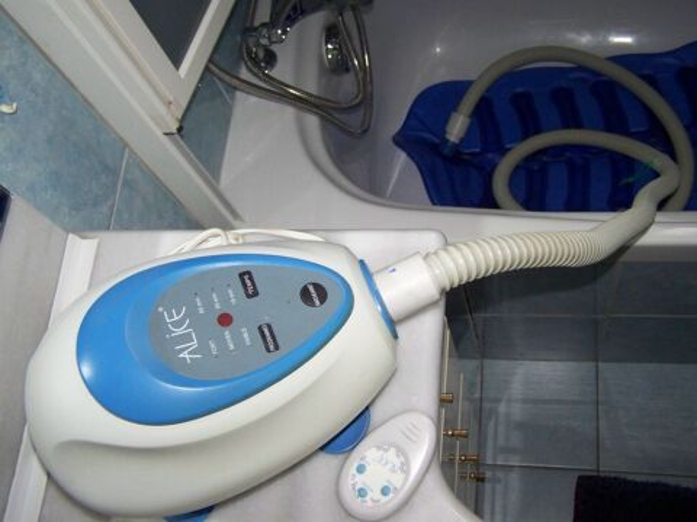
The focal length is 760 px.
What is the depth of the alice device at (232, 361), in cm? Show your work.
Opposite edges: (37, 454), (373, 285)
True size ≈ 26.2 cm
Apparent size = √((373 − 37)² + (454 − 285)²) = 376 px
Depth = focal length × true size ÷ apparent size = 760 × 26.2 ÷ 376 = 53.0 cm
